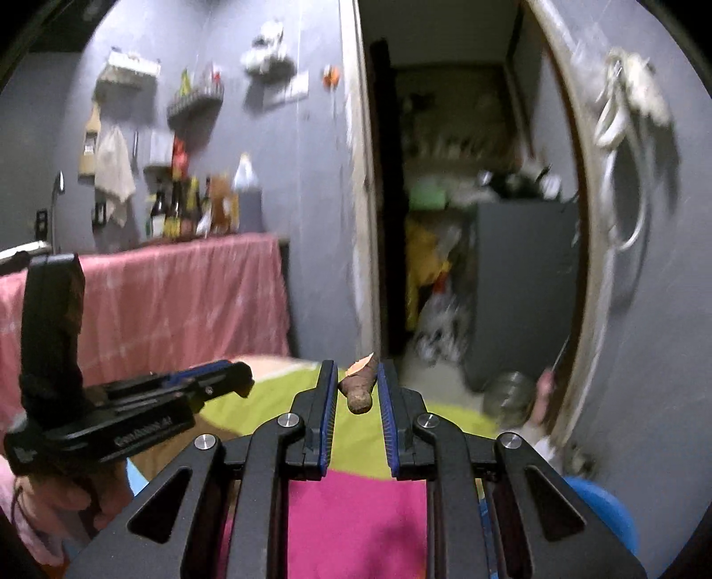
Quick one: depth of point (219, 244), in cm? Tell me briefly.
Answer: Close to 53.3 cm.
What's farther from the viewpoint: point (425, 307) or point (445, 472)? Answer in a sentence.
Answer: Point (425, 307) is more distant.
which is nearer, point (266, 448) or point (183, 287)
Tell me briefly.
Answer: Looks like point (266, 448).
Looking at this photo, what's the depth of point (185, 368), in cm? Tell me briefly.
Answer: 44.9 cm.
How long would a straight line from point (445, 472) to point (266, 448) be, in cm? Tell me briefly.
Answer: Approximately 4.8 cm.
